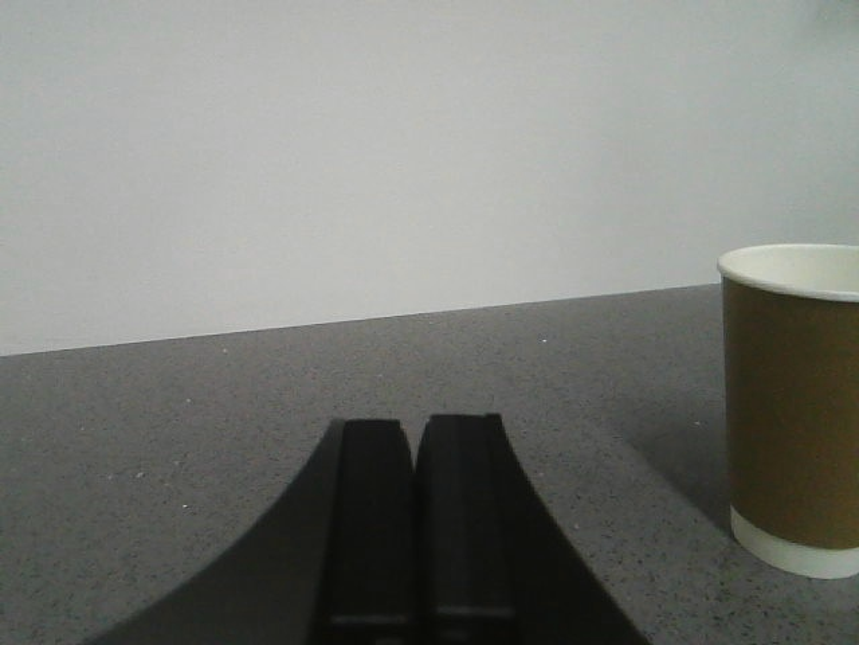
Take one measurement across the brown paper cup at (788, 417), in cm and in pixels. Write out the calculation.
Real size: about 15.2 cm
Endpoints: (788, 245), (788, 570)
Size in the image = 570 - 245 = 325 px
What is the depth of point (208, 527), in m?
0.356
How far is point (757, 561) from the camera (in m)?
0.308
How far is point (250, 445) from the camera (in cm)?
44.1
